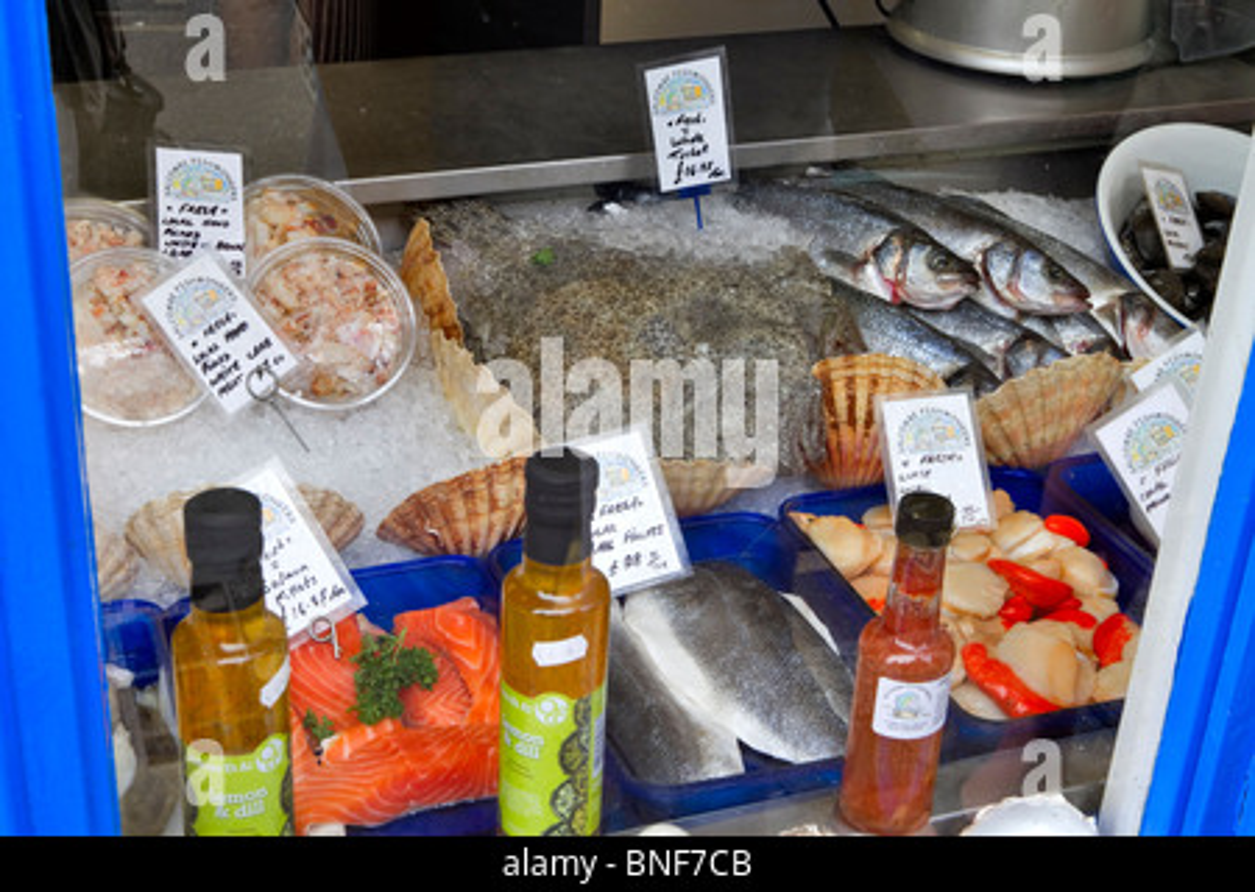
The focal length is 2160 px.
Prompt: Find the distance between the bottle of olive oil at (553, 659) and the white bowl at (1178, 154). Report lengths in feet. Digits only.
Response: 3.5

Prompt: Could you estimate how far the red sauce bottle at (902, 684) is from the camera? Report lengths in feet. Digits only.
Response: 3.8

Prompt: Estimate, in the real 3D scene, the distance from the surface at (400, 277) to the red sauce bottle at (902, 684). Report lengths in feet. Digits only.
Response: 2.1

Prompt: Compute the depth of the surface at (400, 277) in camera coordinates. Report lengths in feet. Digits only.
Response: 5.4

